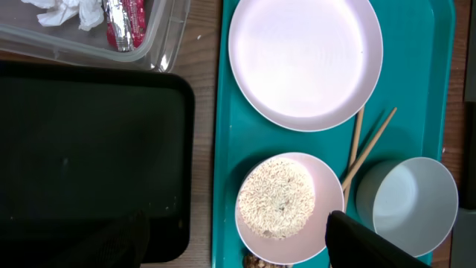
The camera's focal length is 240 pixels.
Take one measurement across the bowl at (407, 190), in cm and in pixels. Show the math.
Actual span ~ 11.6 cm
Edges: (368, 173), (452, 225)
Span in pixels = sqrt((452 - 368)**2 + (225 - 173)**2) = 99 px
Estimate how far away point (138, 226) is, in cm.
8.6
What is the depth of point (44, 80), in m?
0.241
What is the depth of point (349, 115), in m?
0.284
